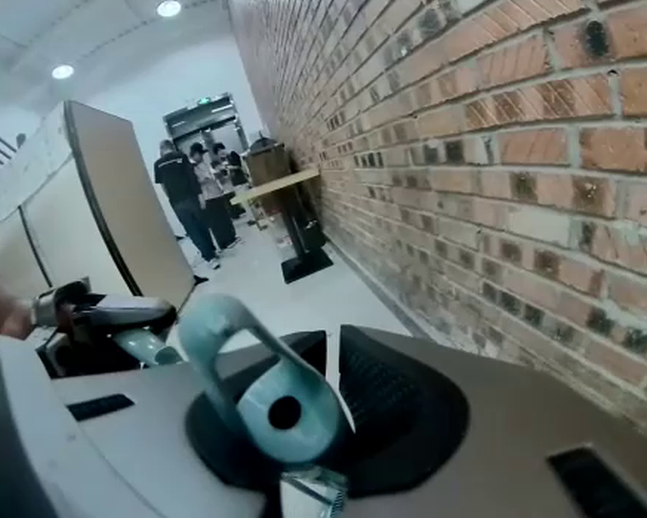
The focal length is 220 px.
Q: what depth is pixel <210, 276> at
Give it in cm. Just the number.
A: 227.6
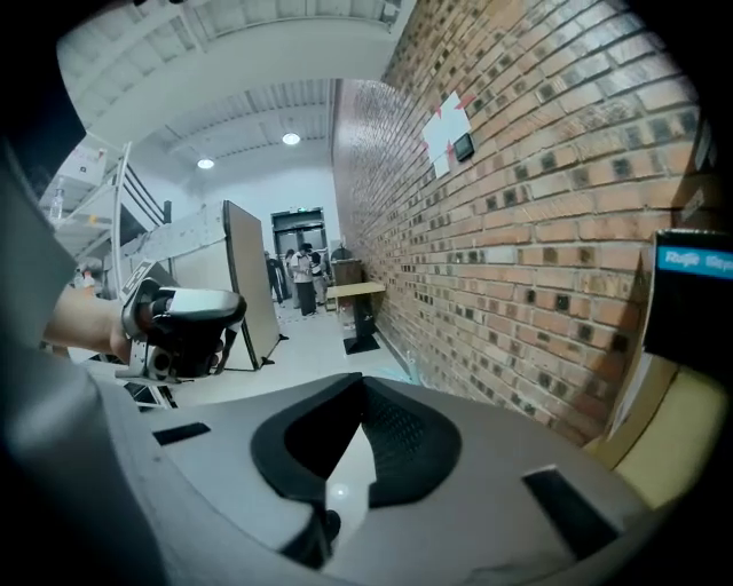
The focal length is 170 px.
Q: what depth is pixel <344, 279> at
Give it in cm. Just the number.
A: 235.9
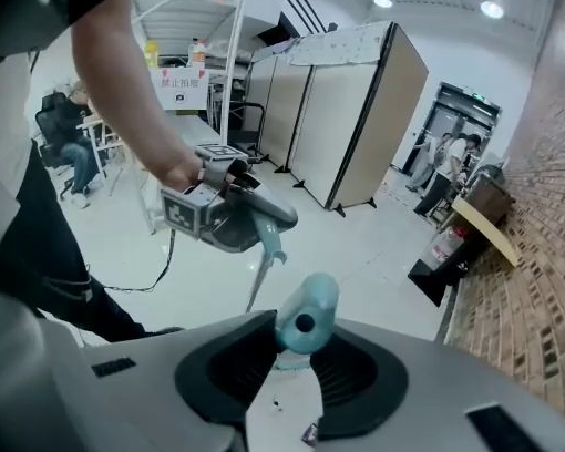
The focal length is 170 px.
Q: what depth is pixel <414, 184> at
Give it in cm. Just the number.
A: 312.4
